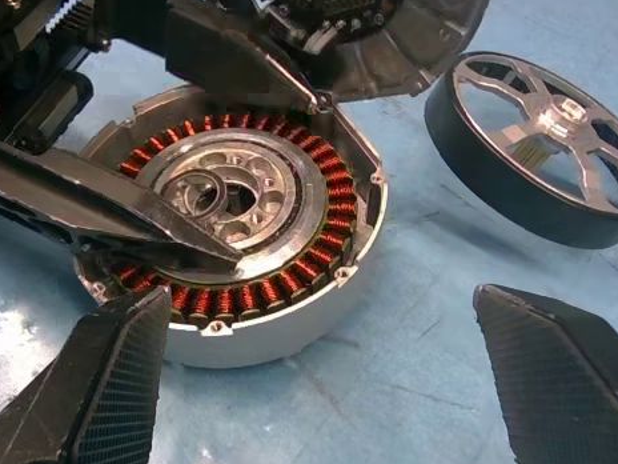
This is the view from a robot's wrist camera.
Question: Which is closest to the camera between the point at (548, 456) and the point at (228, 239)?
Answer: It looks like the point at (548, 456) is nearer.

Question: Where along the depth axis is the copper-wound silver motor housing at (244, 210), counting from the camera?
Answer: Around 155 millimetres.

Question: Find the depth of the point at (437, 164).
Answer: It's about 210 millimetres away.

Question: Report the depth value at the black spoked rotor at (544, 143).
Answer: Estimated at 182 millimetres.

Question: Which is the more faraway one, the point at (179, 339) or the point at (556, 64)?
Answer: Probably the point at (556, 64).

